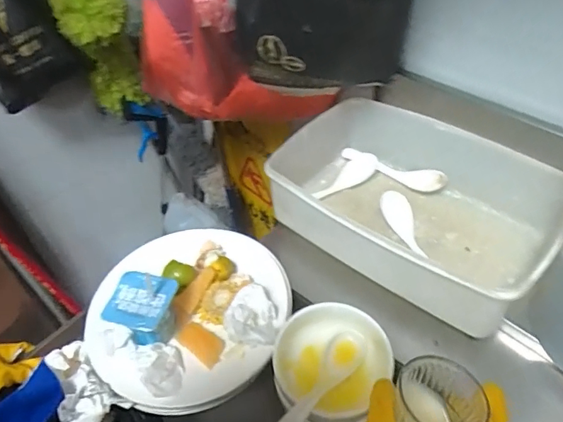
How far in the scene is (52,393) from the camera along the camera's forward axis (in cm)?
43.9

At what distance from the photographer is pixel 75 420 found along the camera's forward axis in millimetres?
436

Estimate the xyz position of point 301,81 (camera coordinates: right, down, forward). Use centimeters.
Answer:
(2.7, -17.2, 59.2)

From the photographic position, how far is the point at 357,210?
2.203ft

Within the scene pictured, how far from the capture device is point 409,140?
26.48 inches

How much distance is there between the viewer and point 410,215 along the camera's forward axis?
2.051 feet

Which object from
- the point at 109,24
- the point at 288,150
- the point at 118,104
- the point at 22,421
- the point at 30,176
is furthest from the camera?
the point at 30,176

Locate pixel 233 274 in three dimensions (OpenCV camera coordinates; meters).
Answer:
(-0.058, 0.078, 0.544)

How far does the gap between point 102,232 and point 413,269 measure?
103.6 centimetres

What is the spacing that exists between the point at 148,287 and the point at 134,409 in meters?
0.125

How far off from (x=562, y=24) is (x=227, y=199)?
806 mm

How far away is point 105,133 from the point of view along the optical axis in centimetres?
106.2

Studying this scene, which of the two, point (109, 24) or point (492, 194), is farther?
point (109, 24)

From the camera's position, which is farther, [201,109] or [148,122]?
[148,122]

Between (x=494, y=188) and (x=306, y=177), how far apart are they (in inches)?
10.53

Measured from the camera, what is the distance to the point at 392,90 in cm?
64.2

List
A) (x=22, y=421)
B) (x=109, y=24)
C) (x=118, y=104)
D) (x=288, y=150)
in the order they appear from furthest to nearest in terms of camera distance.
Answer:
(x=118, y=104) > (x=109, y=24) > (x=288, y=150) > (x=22, y=421)

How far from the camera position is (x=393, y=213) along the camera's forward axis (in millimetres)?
631

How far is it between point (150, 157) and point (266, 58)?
0.680 meters

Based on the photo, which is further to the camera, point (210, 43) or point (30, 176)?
point (30, 176)

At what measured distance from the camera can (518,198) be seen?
1.952 ft

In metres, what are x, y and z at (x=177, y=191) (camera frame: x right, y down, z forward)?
(-0.289, -0.055, 1.250)

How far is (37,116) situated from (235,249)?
0.682 meters
